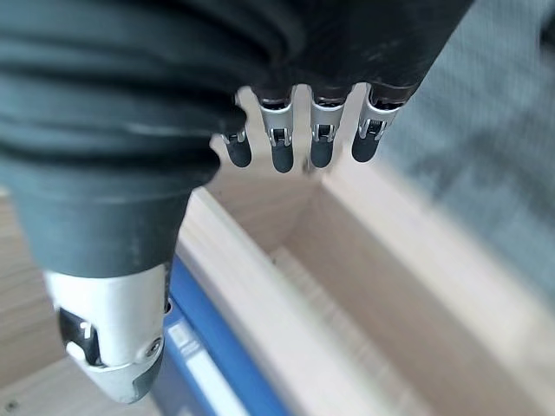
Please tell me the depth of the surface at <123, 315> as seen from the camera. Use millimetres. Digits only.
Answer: 67
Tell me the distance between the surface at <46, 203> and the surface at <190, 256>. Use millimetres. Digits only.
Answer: 261
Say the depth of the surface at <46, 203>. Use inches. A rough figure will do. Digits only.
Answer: 2
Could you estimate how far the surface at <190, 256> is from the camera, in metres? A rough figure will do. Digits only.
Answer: 0.31
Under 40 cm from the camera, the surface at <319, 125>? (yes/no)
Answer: Yes.
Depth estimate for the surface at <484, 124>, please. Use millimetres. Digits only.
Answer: 517
